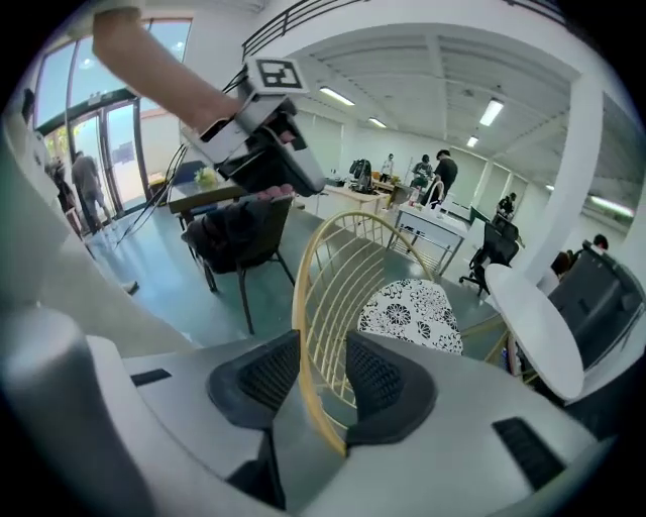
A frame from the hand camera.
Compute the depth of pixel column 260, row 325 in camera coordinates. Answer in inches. roughly 35.3 inches
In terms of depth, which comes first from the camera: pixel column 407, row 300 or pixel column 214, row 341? pixel column 407, row 300
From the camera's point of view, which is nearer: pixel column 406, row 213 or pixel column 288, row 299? pixel column 288, row 299
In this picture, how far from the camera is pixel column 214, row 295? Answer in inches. roughly 40.2 inches
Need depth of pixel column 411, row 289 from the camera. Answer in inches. roughly 17.7 inches
